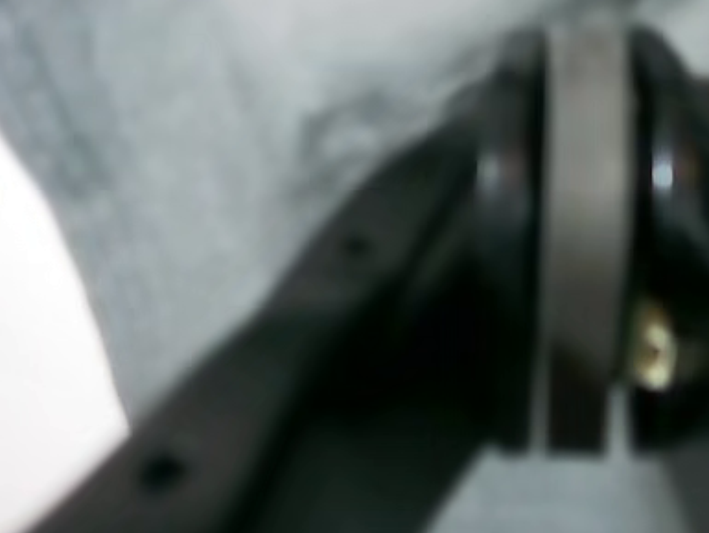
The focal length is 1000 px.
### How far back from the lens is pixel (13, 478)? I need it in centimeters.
about 23 centimeters

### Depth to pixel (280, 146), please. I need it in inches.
about 6 inches

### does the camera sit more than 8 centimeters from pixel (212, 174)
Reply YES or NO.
YES

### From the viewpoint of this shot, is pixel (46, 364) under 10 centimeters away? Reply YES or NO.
NO

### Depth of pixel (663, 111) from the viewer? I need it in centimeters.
about 9 centimeters

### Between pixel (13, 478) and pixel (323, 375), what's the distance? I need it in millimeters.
about 167 millimeters

